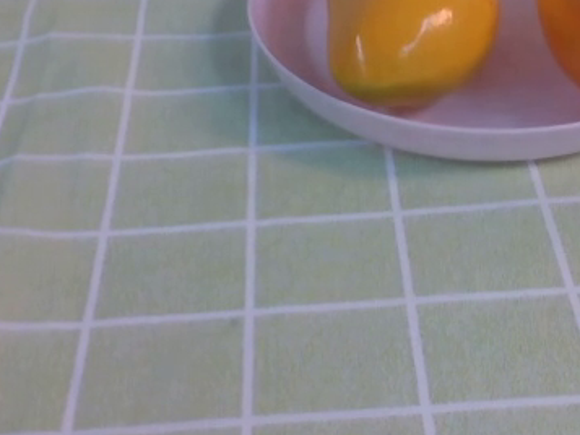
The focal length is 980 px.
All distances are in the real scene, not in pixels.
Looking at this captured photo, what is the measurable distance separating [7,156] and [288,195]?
0.351ft

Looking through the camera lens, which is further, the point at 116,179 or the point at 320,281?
the point at 116,179

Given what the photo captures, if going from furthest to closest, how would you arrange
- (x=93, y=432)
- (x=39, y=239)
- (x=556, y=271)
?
(x=39, y=239) > (x=556, y=271) > (x=93, y=432)

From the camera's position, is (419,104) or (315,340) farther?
(419,104)

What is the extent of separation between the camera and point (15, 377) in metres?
0.285

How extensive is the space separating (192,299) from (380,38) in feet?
0.350

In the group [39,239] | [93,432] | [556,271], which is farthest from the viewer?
[39,239]

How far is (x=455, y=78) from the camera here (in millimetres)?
336

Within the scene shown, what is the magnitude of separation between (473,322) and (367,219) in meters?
0.055

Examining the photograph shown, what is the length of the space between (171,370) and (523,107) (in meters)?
0.165

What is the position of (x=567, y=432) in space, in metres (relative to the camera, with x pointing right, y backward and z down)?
(0.073, -0.254, 0.056)

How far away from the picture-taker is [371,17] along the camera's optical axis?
1.078 ft

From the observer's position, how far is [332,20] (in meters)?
0.344

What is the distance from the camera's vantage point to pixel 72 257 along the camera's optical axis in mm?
321

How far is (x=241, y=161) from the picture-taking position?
0.351 metres

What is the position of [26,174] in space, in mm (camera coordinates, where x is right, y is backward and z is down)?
(-93, -354, -15)

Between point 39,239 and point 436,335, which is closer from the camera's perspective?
point 436,335

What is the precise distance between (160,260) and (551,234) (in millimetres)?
125

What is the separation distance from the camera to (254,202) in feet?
1.096

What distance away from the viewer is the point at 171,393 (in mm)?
275

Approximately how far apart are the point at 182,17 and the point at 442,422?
0.238m

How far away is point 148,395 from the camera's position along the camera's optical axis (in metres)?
0.276

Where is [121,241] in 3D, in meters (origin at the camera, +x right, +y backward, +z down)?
(-0.055, -0.325, 0.008)
